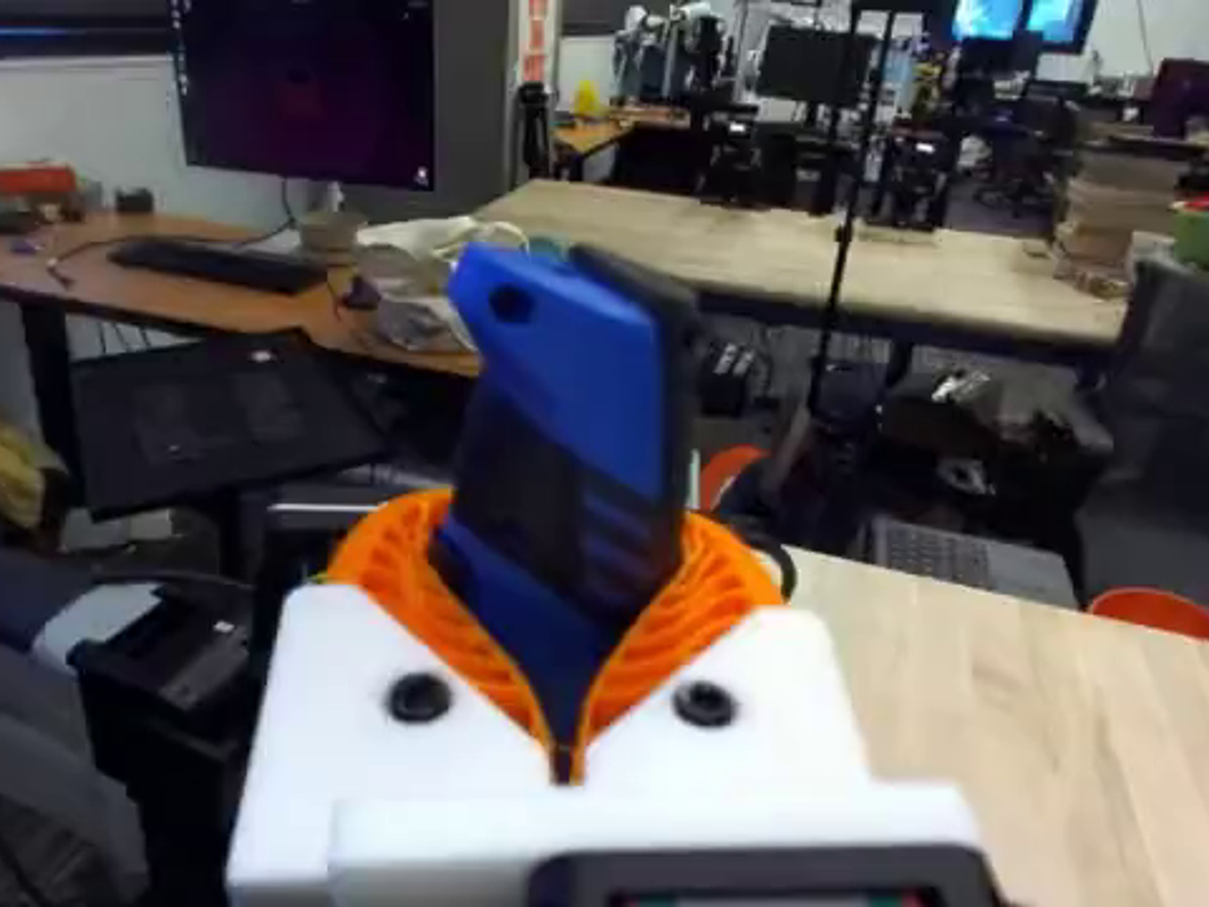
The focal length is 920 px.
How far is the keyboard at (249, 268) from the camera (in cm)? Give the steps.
Actual size ≈ 38.7 cm
Edges: (118, 249), (324, 280)
Size in pixels = sqrt((324 - 118)^2 + (280 - 249)^2) = 208 px
Depth = focal length * actual size / size in pixels = 920 * 38.7 / 208 = 171.2 cm
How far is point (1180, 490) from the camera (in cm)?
160.5
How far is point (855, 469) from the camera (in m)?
2.425
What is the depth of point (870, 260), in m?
2.207
